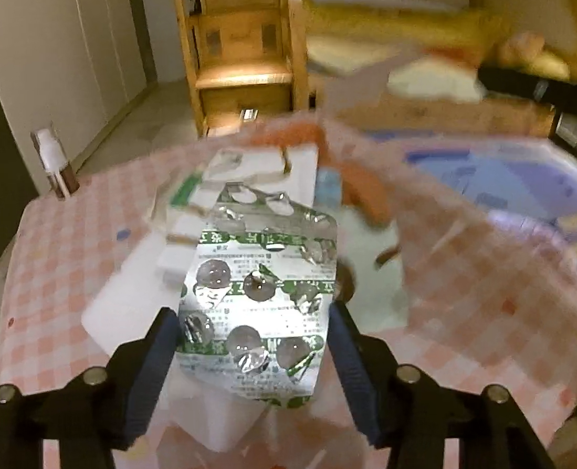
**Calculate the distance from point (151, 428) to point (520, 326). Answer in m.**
0.243

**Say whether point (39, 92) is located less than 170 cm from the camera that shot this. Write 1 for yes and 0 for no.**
1

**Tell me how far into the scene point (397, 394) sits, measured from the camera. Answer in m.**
0.073

